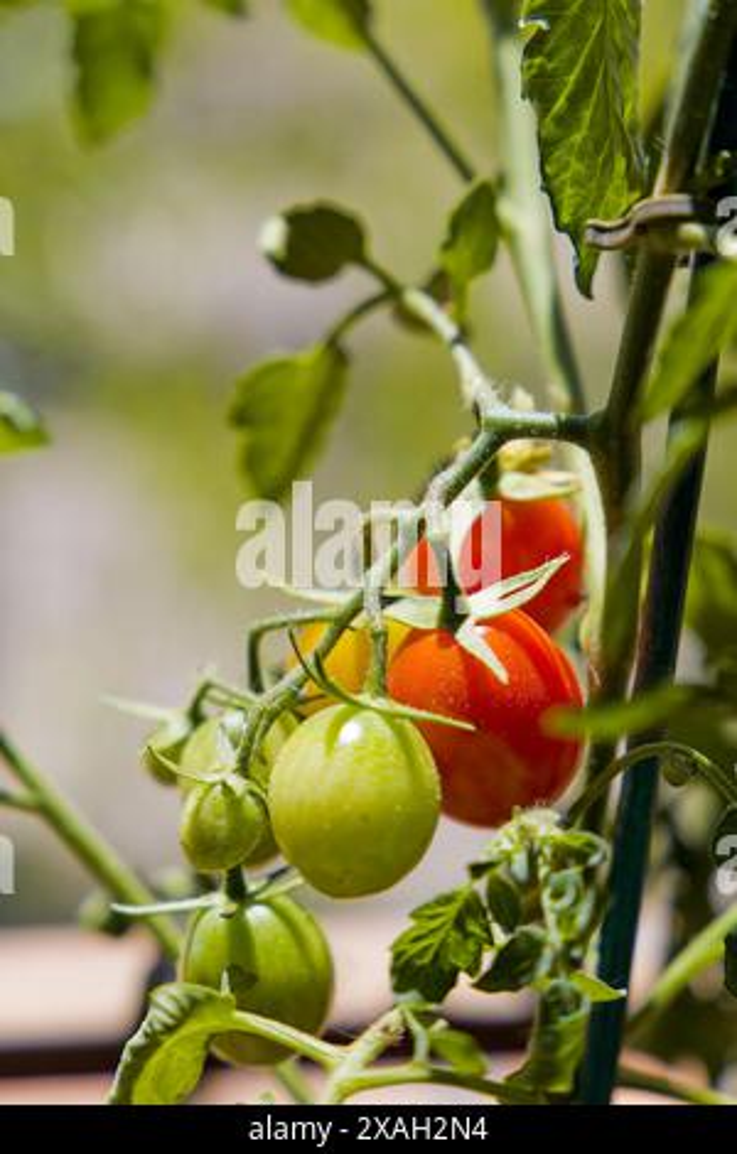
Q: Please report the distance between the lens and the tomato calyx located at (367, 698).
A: 51.0 cm
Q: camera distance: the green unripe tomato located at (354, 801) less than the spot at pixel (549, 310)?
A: Yes
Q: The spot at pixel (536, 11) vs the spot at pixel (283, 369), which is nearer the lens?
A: The spot at pixel (536, 11)
